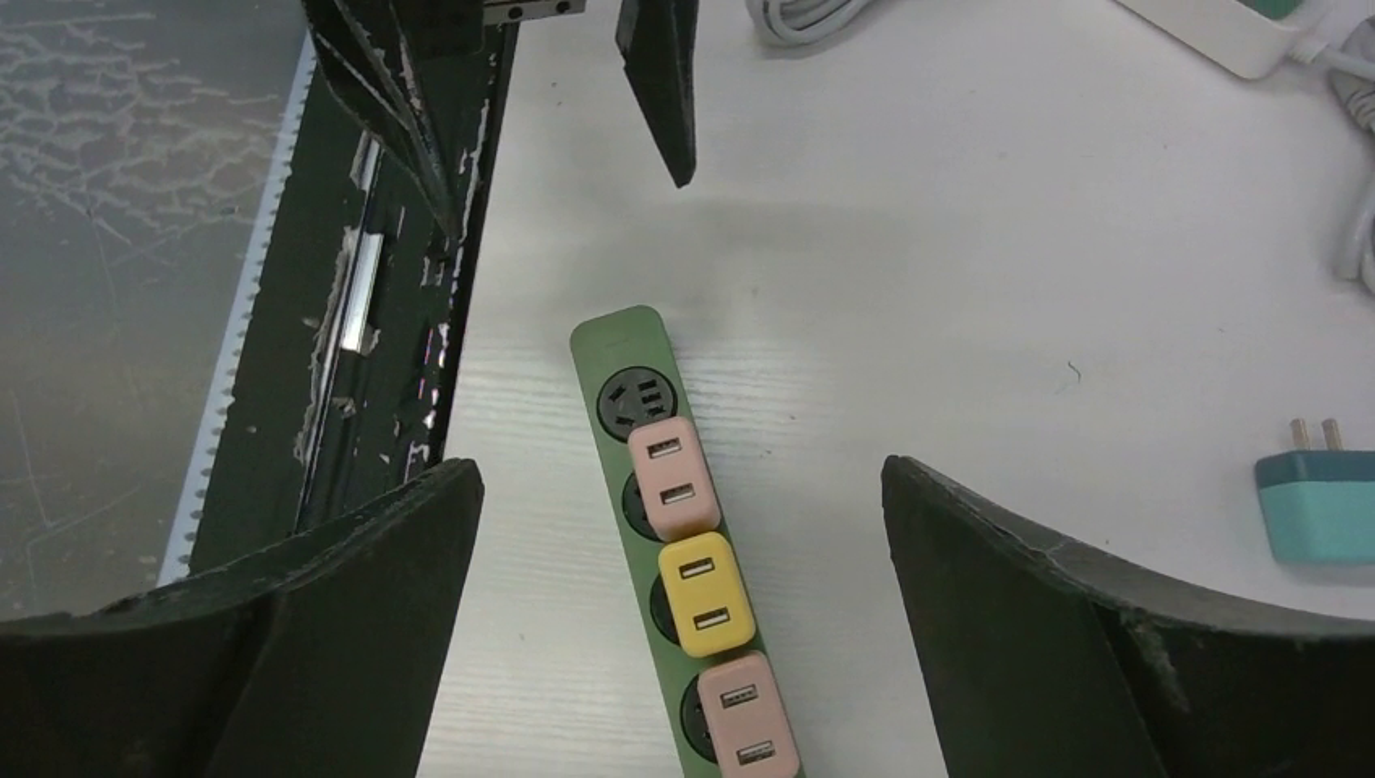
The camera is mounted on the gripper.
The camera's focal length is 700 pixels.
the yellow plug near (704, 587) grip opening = 0.026 m
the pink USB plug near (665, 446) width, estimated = 0.025 m
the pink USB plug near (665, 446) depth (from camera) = 0.265 m
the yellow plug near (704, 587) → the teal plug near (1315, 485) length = 0.256 m
